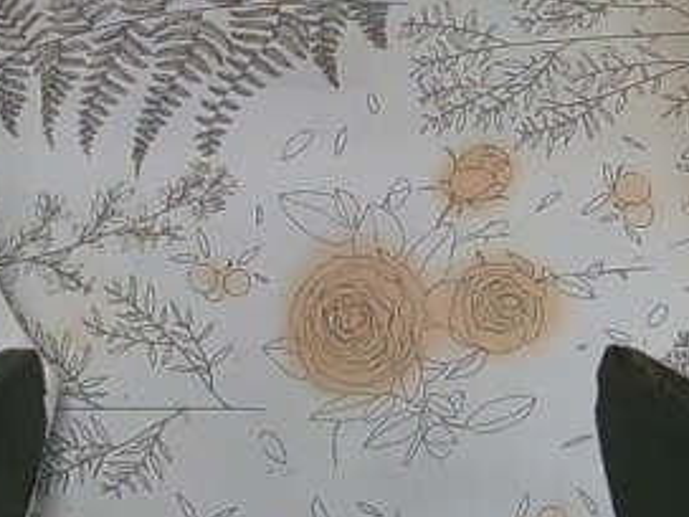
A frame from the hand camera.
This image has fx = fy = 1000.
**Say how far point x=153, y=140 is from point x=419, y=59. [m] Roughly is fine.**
About 0.09 meters

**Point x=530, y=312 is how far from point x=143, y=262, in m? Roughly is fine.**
About 0.12 meters

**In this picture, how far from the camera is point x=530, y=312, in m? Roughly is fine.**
About 0.29 meters

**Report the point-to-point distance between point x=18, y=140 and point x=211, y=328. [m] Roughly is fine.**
About 0.09 meters

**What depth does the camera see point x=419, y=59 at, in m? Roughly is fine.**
About 0.31 meters

